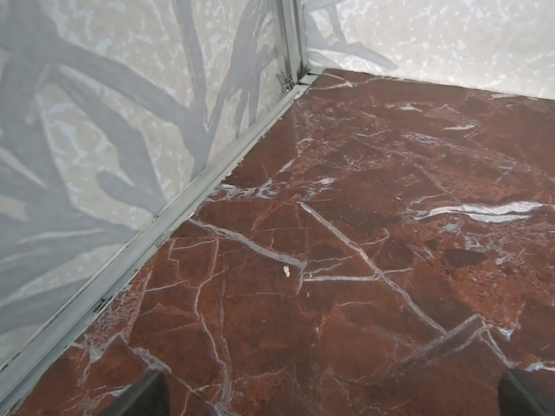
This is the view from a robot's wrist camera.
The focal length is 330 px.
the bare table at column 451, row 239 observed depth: 22.1 centimeters.
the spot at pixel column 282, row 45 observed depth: 45.9 centimeters.
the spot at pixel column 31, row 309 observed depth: 28.7 centimeters.
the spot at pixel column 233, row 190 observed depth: 29.7 centimeters.
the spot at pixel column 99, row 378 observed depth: 20.6 centimeters.
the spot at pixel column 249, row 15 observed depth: 40.5 centimeters.
